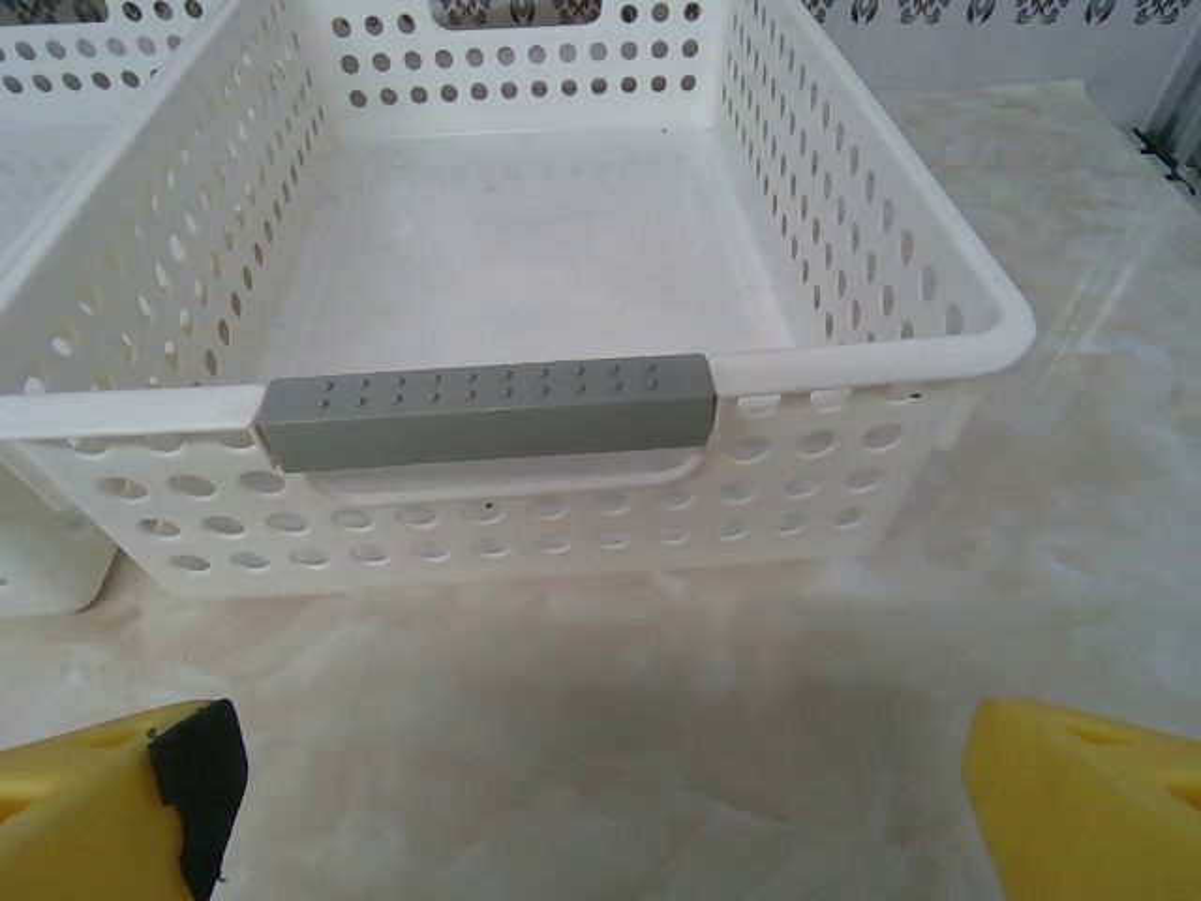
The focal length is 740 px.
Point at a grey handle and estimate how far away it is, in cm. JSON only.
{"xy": [560, 408], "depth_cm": 13.0}
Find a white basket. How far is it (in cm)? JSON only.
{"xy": [661, 177], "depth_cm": 33.8}
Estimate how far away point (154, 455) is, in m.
0.139
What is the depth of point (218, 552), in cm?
17.4
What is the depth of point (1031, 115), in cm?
38.9
